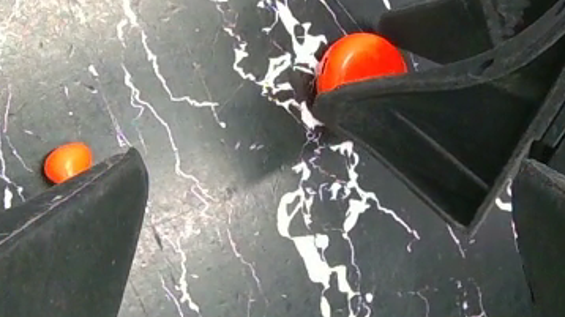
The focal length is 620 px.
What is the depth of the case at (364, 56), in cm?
31.0
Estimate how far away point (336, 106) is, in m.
0.248
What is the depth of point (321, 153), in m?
0.299
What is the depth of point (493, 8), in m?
0.284
